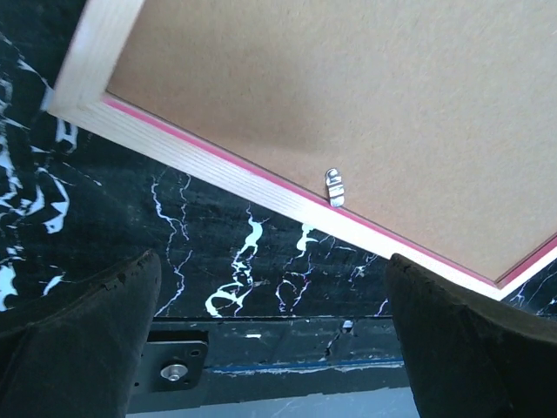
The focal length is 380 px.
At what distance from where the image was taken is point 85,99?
139 mm

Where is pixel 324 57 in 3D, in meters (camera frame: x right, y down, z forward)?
(0.019, -0.063, 0.157)

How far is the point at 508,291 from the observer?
29.7 cm

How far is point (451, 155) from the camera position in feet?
0.674

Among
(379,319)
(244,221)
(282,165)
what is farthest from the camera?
(379,319)

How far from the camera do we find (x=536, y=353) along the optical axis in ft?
0.207

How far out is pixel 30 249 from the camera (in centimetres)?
19.7

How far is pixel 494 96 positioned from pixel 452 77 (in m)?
0.030

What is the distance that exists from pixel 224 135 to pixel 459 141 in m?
0.126

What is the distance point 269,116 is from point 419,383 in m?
0.119

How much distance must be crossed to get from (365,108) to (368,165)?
32mm

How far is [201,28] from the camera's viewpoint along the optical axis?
14.0cm

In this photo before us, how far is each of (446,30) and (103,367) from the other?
17.9 centimetres

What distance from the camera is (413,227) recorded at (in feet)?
0.773

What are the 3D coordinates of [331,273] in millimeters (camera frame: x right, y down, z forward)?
(37, 45, 265)

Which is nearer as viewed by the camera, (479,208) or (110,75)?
(110,75)

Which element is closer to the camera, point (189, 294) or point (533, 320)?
point (533, 320)

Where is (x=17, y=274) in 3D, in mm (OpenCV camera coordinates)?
(-145, 36, 206)

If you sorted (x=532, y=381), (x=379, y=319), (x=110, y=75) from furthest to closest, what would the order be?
(x=379, y=319)
(x=110, y=75)
(x=532, y=381)

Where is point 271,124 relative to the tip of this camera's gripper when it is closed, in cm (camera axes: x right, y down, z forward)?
(0.0, -5.7, 2.1)

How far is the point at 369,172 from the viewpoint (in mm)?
200

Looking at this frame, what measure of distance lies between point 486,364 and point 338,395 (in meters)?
0.357

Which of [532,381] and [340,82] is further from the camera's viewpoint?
[340,82]

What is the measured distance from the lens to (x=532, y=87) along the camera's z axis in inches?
7.44

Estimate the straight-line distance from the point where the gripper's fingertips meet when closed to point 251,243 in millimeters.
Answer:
82

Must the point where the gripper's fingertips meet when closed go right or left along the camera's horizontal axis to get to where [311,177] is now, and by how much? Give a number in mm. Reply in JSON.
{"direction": "right", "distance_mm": 19}

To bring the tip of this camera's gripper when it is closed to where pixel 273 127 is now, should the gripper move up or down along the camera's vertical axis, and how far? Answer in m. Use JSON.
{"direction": "up", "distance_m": 0.056}
